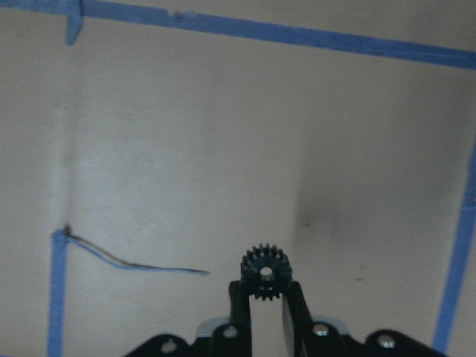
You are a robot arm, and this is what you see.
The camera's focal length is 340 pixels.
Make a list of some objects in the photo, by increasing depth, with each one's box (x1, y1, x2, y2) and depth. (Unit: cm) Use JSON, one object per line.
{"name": "blue tape", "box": [0, 0, 476, 70], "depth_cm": 19.9}
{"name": "blue tape", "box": [65, 0, 83, 45], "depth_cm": 20.3}
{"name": "blue tape", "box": [433, 147, 476, 353], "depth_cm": 20.9}
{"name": "blue tape", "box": [47, 230, 68, 357], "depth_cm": 22.2}

